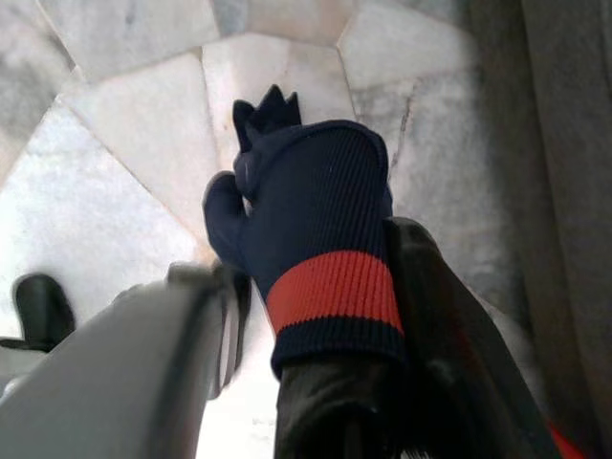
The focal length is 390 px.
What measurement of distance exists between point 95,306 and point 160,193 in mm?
212

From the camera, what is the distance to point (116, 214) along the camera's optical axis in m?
0.634

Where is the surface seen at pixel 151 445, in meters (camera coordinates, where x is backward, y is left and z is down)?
(-0.131, 0.053, 0.074)

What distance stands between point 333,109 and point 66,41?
1.486 ft

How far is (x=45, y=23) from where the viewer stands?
62.7cm

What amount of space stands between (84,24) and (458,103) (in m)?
0.655

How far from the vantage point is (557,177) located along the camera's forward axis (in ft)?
1.452

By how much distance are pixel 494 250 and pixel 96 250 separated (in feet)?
2.288

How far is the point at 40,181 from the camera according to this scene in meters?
0.623

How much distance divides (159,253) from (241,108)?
0.280m

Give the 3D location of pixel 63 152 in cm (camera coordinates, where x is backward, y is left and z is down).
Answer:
(-62.7, 39.6, -12.1)

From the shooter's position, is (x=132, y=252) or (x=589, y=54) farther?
(x=132, y=252)

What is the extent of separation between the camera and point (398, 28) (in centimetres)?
69.0

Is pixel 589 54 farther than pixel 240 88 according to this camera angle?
No

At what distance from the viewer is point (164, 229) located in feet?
2.107

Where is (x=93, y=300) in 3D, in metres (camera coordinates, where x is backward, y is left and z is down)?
(-0.631, 0.350, 0.121)

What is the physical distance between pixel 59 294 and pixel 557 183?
2.367 ft

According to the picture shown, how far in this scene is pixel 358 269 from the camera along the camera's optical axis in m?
0.068

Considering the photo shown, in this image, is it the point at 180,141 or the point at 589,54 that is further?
the point at 180,141

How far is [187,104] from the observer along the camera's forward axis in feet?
2.123

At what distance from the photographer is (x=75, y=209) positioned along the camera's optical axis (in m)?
0.628
